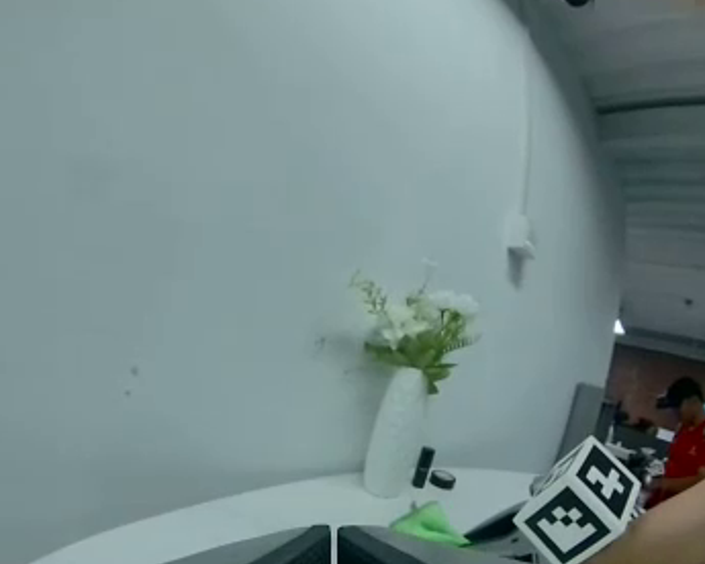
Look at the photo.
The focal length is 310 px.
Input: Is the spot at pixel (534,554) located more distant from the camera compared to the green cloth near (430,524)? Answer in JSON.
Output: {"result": false}
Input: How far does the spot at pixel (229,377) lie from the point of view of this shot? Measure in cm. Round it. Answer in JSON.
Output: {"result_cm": 37}
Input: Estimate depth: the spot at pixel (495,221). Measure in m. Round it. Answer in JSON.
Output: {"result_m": 0.77}
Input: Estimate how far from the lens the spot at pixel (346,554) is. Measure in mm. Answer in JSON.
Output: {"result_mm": 73}
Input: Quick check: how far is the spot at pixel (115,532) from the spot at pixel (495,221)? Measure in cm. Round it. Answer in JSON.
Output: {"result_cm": 91}
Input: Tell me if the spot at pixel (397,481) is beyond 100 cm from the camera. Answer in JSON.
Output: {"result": false}
